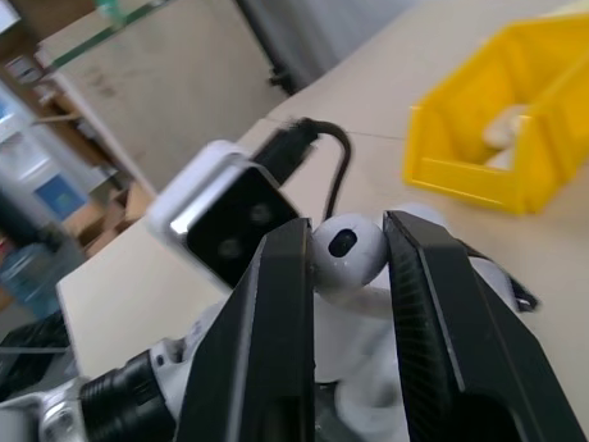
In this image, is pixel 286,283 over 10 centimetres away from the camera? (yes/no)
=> no
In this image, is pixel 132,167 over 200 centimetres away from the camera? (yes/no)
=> no
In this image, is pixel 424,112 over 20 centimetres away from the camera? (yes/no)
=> yes
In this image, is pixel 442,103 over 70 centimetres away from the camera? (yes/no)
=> no
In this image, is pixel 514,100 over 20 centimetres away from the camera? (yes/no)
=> yes
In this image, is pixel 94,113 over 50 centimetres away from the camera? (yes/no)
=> yes
